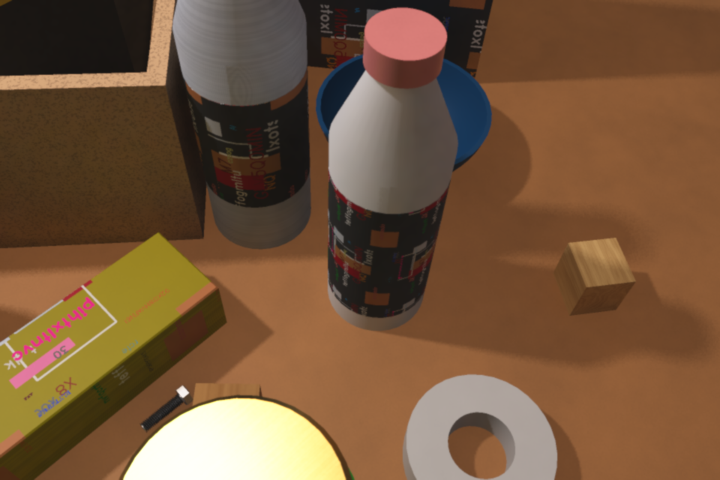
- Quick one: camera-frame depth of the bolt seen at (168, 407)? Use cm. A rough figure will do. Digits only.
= 34
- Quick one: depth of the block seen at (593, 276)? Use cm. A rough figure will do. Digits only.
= 36
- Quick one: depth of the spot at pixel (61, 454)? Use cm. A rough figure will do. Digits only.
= 33
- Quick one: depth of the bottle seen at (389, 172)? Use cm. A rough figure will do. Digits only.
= 27
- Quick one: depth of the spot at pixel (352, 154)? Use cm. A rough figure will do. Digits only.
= 27
